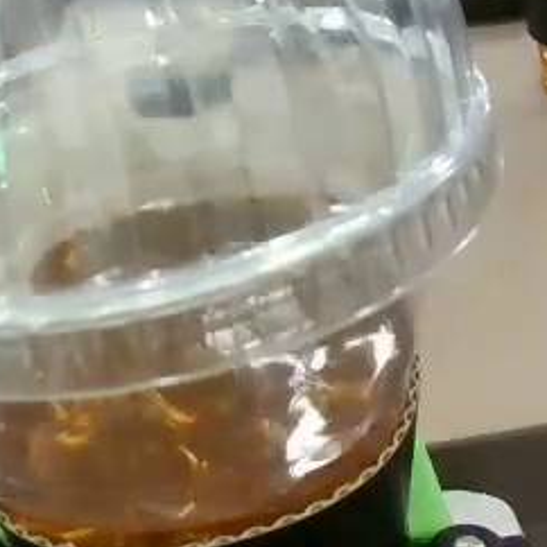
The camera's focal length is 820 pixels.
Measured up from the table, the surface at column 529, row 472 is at 2 centimeters.
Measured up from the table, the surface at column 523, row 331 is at 0 centimeters.
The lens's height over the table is 21 centimeters.
